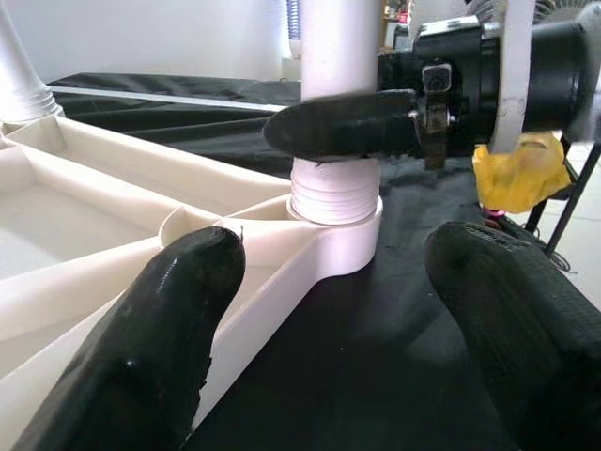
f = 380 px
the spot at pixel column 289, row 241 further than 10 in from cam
No.
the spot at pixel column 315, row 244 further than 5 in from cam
Yes.
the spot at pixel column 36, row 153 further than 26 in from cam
No.
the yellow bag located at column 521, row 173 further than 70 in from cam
No.
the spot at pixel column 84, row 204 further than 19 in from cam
No.
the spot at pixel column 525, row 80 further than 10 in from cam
No.
